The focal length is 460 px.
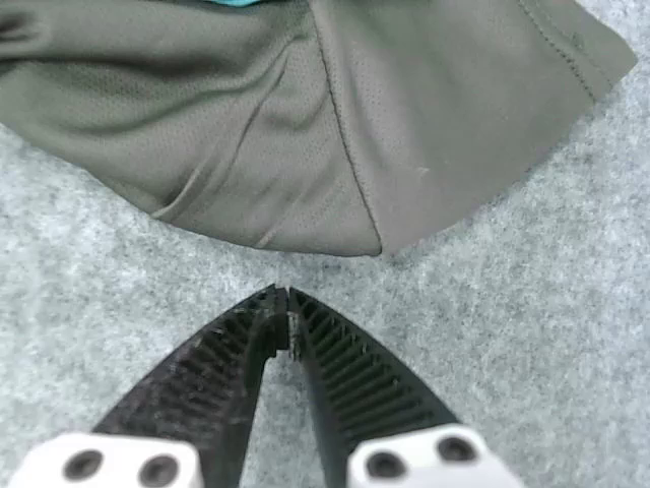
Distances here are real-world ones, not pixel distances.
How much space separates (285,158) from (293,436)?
83 mm

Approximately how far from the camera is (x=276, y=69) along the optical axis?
0.138 metres

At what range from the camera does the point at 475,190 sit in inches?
5.78

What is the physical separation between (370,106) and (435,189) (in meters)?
0.033

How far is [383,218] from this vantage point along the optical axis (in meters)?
0.139

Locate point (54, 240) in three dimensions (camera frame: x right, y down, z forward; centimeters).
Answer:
(-7.9, 0.1, 13.8)

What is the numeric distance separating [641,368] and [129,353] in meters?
0.165

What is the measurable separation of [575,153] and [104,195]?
15.2 centimetres

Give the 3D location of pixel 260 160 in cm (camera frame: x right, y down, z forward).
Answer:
(-1.7, -2.3, 13.5)

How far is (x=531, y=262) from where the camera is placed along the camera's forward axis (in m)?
0.151

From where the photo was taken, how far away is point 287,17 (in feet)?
0.458

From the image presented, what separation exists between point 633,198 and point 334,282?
0.105 m

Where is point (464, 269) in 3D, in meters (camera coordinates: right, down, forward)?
(0.047, 0.011, 0.149)

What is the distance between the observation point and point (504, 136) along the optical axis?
5.88 inches

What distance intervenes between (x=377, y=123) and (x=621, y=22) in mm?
95

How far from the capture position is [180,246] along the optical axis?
0.142 metres

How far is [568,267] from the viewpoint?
0.152 meters

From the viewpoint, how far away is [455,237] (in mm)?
150
